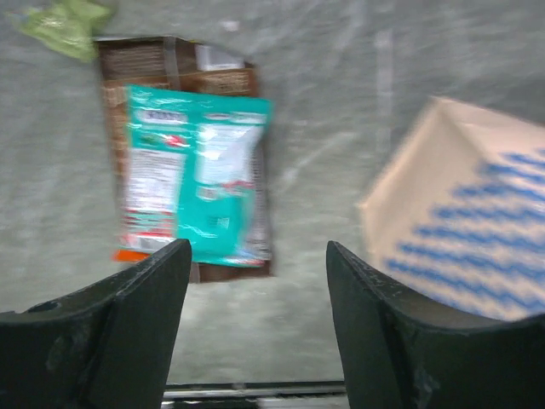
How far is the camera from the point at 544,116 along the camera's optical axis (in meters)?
0.404

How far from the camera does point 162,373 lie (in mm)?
116

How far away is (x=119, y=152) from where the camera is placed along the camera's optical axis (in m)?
0.371

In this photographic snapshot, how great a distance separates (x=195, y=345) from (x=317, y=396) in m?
0.170

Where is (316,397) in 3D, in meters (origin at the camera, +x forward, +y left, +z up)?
(0.425, -0.058, -0.245)

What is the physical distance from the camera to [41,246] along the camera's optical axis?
39.4 centimetres

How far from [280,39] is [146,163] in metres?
0.210

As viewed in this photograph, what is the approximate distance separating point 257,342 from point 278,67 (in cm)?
33.3

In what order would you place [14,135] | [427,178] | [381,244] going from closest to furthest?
1. [427,178]
2. [381,244]
3. [14,135]

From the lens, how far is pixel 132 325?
92mm

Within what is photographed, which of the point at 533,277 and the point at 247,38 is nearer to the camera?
the point at 533,277

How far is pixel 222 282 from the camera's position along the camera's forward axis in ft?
1.335

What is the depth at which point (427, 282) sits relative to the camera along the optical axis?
0.856ft

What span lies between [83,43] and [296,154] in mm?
261

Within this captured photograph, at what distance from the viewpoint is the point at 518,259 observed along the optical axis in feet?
0.656

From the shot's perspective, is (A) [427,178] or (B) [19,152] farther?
(B) [19,152]

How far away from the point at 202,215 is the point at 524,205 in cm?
24.2

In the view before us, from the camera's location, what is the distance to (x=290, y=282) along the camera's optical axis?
41.1 cm

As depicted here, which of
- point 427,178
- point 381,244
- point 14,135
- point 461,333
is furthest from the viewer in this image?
point 14,135

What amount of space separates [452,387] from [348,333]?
0.190 feet

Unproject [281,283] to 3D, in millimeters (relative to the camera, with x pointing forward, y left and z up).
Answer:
(410, -12, -94)

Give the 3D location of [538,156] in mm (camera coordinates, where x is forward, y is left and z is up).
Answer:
(229, -186, 35)

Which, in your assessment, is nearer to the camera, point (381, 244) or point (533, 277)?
point (533, 277)
